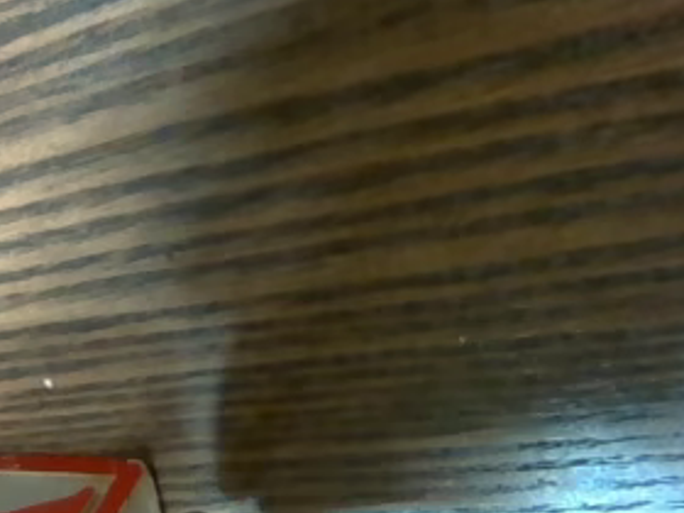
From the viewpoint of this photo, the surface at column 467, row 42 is 0.08 metres away.
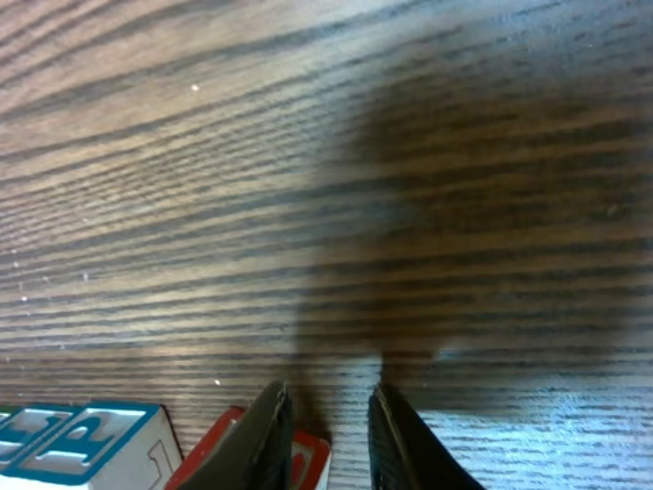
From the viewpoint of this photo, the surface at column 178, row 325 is 0.11 metres away.
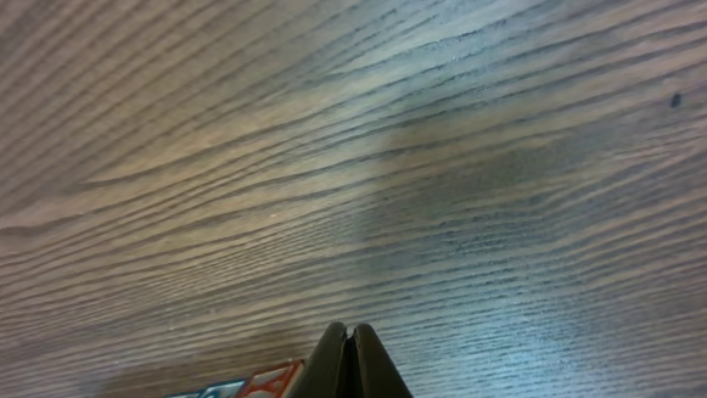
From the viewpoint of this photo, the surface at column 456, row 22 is 0.15 metres away.
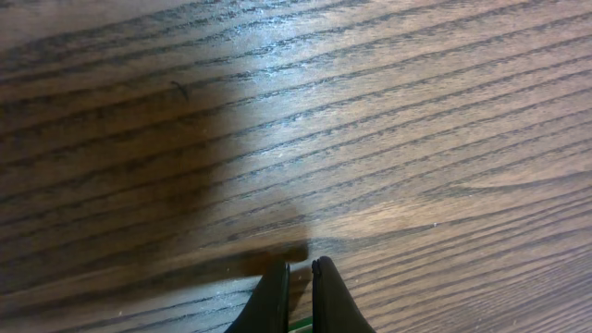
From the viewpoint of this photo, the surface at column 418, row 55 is 0.10 metres away.
